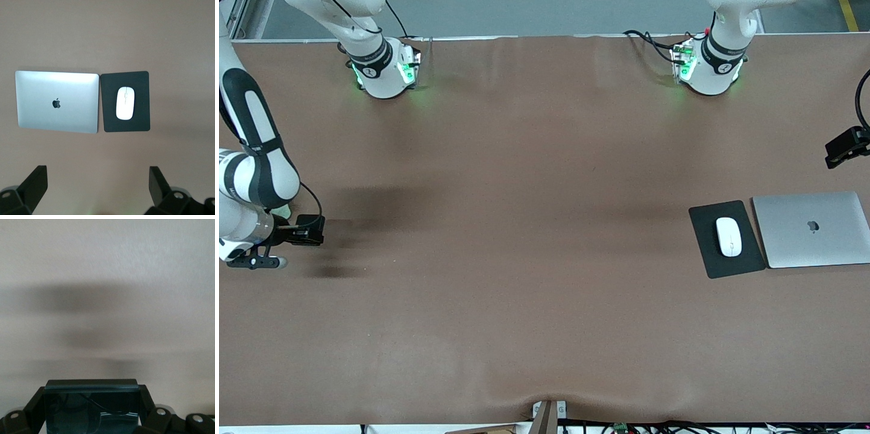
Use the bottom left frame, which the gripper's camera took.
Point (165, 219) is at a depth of 16.9 cm.
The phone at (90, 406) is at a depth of 13.0 cm.
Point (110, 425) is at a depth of 13.2 cm.
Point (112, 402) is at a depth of 13.0 cm.
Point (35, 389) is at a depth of 21.6 cm.
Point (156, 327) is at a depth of 19.5 cm.
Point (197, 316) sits 19.1 cm from the camera.
